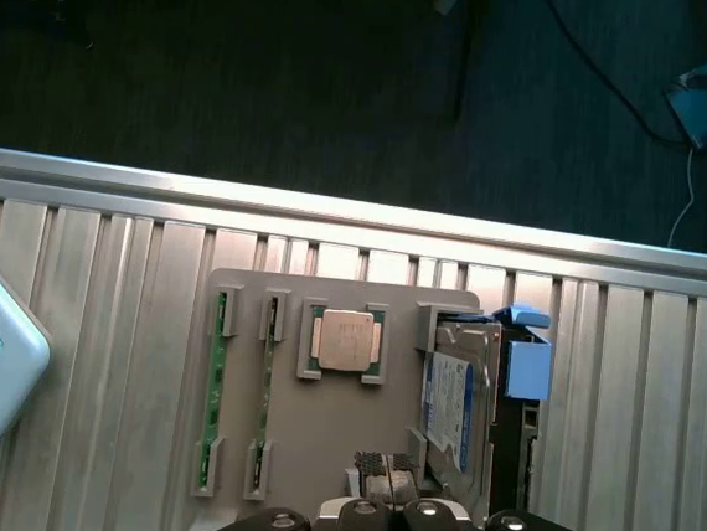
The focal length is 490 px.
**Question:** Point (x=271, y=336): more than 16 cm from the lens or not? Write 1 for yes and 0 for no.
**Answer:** 1

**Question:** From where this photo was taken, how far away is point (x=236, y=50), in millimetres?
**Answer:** About 1301 mm.

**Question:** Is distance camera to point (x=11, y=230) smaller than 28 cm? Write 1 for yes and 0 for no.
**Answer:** 0

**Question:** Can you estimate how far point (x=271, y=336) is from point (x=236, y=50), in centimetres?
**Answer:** They're about 116.4 cm apart.

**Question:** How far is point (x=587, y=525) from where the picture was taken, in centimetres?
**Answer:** Close to 38.0 cm.

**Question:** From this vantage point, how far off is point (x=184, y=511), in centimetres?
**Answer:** That's 35.6 cm.

